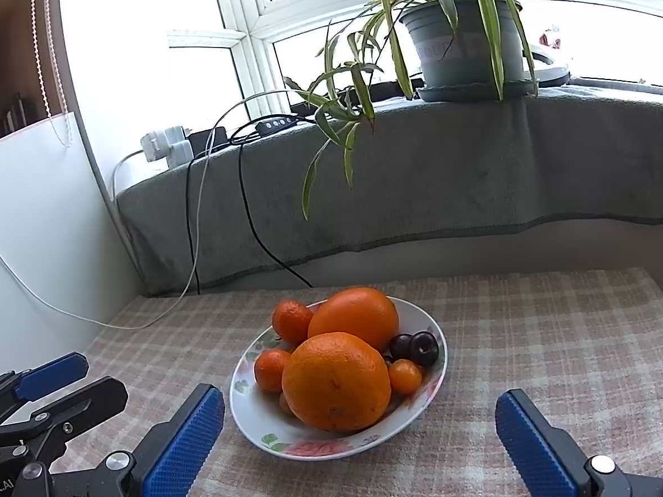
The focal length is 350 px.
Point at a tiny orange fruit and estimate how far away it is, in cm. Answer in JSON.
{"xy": [406, 377], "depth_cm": 23.5}
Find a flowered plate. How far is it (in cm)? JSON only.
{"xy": [266, 439], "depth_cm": 22.2}
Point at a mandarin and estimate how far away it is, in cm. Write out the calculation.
Pixel: (291, 321)
Edges: (285, 341), (296, 302)
Apparent size = sqrt((296 - 285)^2 + (341 - 302)^2) = 41 px
Physical size: about 3.7 cm
Distance from the camera = focal length * physical size / apparent size = 350 * 3.7 / 41 = 31.6 cm
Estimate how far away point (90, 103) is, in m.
0.423
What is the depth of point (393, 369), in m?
0.240
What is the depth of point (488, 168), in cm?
32.8
